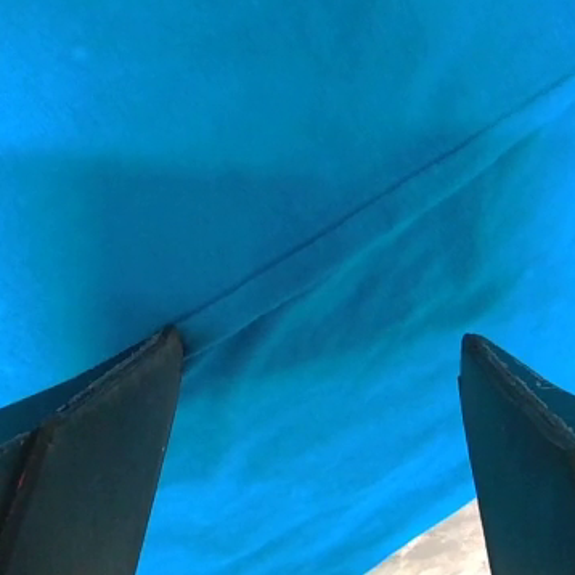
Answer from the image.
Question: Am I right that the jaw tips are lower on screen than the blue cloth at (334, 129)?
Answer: Yes.

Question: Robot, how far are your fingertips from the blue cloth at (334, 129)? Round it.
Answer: The gap from the gripper tips to the blue cloth is around 5cm.

